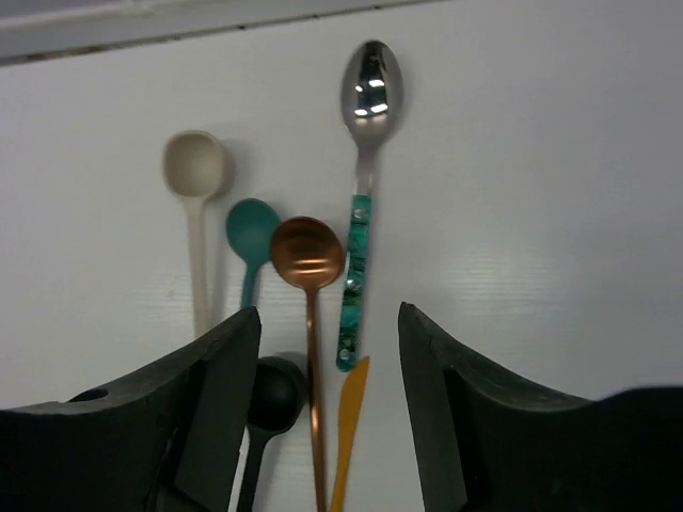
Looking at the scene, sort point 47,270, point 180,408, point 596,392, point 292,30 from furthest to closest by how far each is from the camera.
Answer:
point 47,270
point 292,30
point 596,392
point 180,408

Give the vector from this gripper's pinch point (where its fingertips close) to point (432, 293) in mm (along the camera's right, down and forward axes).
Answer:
(62, 3, 120)

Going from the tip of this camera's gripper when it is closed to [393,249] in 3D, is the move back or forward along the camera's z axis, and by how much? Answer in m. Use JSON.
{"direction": "forward", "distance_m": 0.125}

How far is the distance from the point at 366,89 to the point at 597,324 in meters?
0.20

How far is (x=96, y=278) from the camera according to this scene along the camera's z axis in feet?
1.02

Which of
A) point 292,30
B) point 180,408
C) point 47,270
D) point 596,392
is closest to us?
point 180,408

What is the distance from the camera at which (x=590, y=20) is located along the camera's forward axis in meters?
0.26

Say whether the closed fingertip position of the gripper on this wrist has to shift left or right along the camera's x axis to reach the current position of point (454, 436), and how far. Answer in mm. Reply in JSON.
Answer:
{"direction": "right", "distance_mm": 25}

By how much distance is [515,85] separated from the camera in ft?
0.86

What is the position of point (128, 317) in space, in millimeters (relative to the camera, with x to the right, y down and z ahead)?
(-157, 43, 306)

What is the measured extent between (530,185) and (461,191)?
1.66 inches

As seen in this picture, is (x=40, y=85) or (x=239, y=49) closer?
(x=239, y=49)

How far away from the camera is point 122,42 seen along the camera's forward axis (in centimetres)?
31.3

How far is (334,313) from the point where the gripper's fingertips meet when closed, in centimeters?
13.2

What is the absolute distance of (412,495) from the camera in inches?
10.57

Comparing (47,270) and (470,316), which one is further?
(47,270)

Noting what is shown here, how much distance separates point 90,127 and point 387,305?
25.8 centimetres

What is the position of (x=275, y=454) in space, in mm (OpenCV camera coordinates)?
(-46, 133, 284)

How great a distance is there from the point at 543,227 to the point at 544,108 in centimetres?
7.5

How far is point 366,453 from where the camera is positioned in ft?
0.90

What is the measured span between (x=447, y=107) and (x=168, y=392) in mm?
250

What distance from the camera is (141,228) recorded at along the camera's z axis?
30.6 cm

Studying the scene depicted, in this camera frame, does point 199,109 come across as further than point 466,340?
Yes

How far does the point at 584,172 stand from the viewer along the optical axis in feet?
0.84

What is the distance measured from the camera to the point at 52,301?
0.32m

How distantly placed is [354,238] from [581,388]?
166 mm

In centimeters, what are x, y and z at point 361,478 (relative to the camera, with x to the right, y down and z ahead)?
(1.1, 14.4, 27.4)
